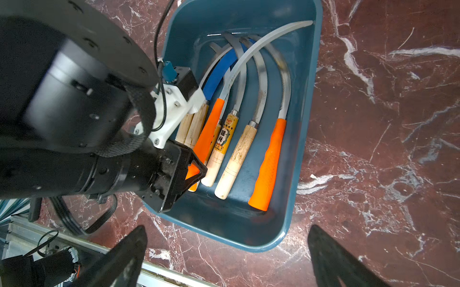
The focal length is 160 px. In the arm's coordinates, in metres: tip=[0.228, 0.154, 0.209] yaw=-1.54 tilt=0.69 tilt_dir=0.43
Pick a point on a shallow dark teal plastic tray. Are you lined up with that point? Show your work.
Shallow dark teal plastic tray: at (251, 229)
Where the gripper would land if lowered straight down: (260, 193)
Offset right in the image ≈ -0.013 m
Offset up in the image ≈ -0.050 m
Image right, in the arm's axes = (cos(yaw), sin(yaw)) = (cos(-1.54), sin(-1.54)) = (0.031, -1.000)
Image up, in the arm's axes = (-sin(yaw), cos(yaw)) = (1.000, 0.031)
Move = offset right · image right + offset up · image up = -0.013 · (0.031, -1.000) + (-0.050) · (1.000, 0.031) = (-0.050, 0.011) m
Target = tip + move = (0.228, 0.154) + (-0.050, 0.011) = (0.178, 0.165) m
Length of the move = √((-0.050)² + 0.011²) = 0.051 m
Lined up (within 0.02 m)? 0.051 ≥ 0.02, so no
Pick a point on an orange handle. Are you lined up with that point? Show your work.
Orange handle: at (261, 197)
Where the gripper would land if lowered straight down: (260, 193)
Offset right in the image ≈ 0.002 m
Offset up in the image ≈ -0.007 m
Image right, in the arm's axes = (cos(yaw), sin(yaw)) = (cos(-1.54), sin(-1.54)) = (0.031, -1.000)
Image up, in the arm's axes = (-sin(yaw), cos(yaw)) = (1.000, 0.031)
Move = offset right · image right + offset up · image up = 0.002 · (0.031, -1.000) + (-0.007) · (1.000, 0.031) = (-0.007, -0.002) m
Target = tip + move = (0.228, 0.154) + (-0.007, -0.002) = (0.221, 0.152) m
Length of the move = √((-0.007)² + (-0.002)²) = 0.007 m
Lined up (within 0.02 m)? 0.007 < 0.02, so yes
